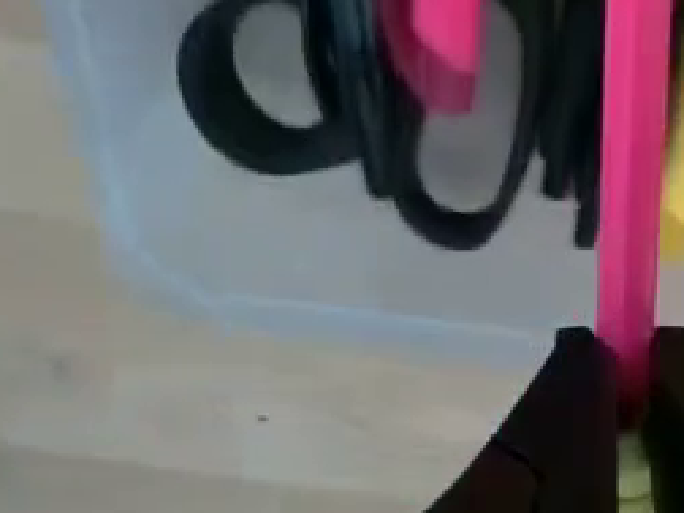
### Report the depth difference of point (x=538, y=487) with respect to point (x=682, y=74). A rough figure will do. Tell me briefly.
About -74 millimeters.

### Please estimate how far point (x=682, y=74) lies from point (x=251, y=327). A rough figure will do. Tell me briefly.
I get 130 millimeters.

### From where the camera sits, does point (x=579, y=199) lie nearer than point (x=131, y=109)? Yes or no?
yes

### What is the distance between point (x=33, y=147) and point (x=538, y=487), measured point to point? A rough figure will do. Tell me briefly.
My estimate is 169 millimeters.

